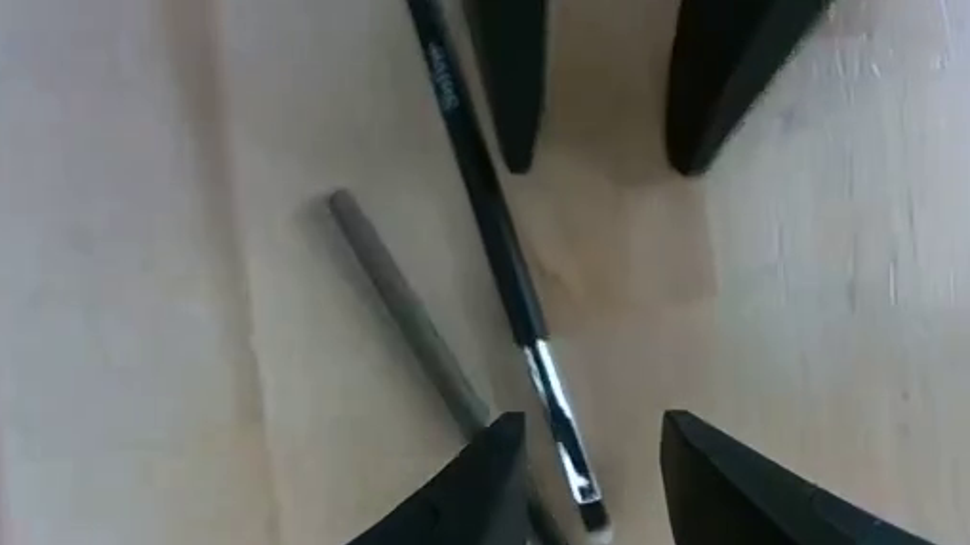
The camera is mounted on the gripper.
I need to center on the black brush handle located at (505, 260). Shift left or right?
Left, I think.
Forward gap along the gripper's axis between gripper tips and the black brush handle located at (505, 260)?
Still 0.6 inches.
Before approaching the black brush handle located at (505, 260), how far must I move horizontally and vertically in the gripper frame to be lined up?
The gripper should go 0.7 inches to the left and 1.2 inches up.
